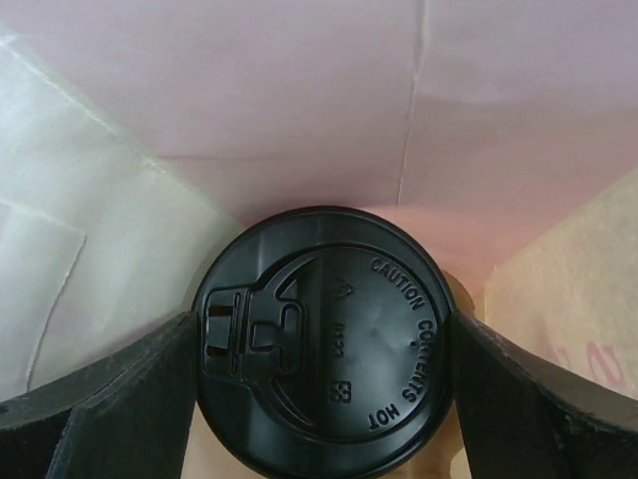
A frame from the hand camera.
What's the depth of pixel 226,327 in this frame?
Its depth is about 14.1 centimeters.

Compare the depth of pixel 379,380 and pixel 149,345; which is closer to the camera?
Pixel 149,345 is nearer.

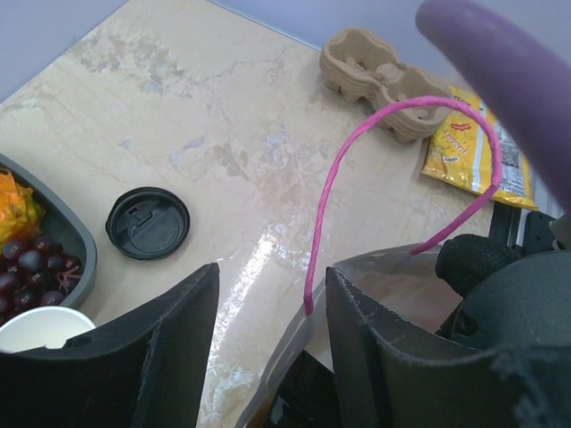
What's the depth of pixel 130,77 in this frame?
Its depth is about 54.1 centimeters.

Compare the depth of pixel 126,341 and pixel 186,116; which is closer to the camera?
Pixel 126,341 is nearer.

